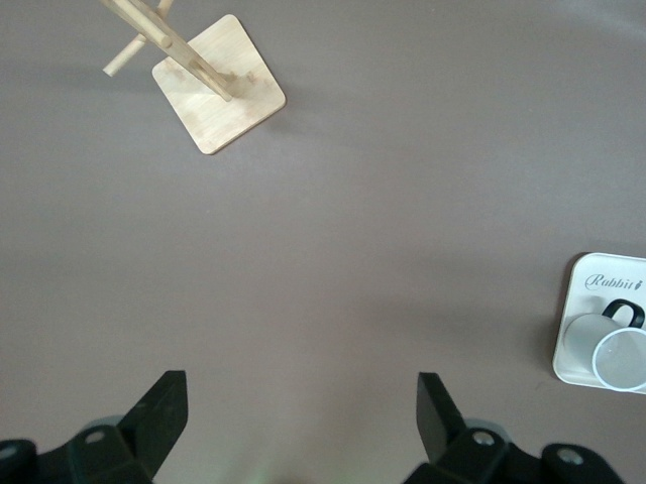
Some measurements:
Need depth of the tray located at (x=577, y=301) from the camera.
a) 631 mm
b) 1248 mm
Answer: a
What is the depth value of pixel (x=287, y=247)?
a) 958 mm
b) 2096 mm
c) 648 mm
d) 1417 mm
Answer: c
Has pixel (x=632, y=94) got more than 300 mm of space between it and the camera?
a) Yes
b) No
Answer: a
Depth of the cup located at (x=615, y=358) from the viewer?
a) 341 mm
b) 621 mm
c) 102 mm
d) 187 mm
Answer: b
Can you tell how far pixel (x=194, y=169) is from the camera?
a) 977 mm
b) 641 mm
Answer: b
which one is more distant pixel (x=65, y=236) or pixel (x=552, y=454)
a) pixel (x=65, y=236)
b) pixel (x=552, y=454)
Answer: a
